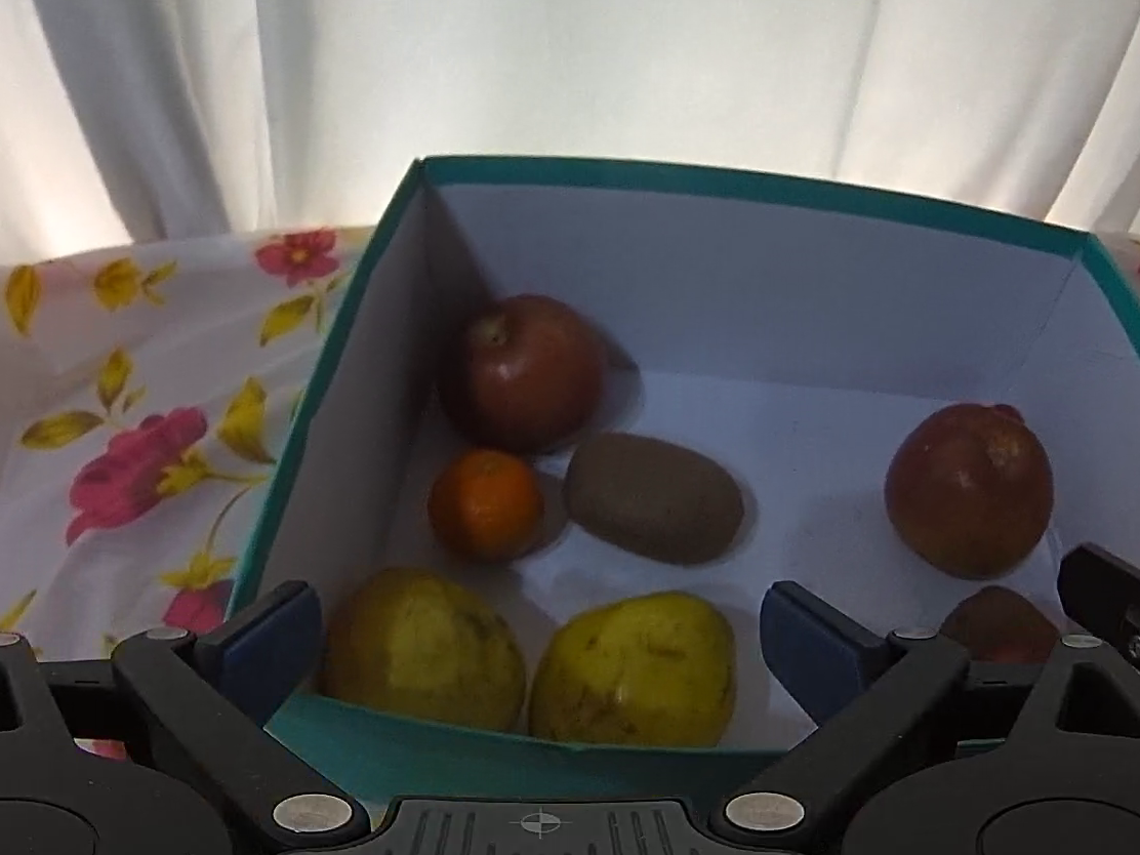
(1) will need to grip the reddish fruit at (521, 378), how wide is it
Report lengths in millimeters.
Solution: 65 millimeters
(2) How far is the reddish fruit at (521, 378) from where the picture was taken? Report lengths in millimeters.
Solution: 287 millimeters
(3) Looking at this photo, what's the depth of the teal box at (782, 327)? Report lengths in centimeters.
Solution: 32.1 centimeters
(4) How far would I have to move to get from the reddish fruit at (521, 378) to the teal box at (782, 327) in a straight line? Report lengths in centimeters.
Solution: 11.9 centimeters
